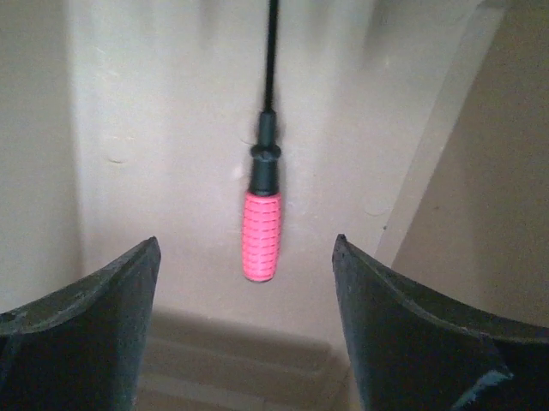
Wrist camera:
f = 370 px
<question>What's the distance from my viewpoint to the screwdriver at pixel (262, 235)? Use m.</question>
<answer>0.204</answer>
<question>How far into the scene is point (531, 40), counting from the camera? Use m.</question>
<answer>0.144</answer>
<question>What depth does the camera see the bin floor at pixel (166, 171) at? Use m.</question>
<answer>0.208</answer>
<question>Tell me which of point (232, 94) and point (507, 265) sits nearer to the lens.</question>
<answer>point (507, 265)</answer>
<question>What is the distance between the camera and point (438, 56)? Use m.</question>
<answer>0.175</answer>
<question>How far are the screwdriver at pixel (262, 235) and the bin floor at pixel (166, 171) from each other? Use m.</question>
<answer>0.065</answer>
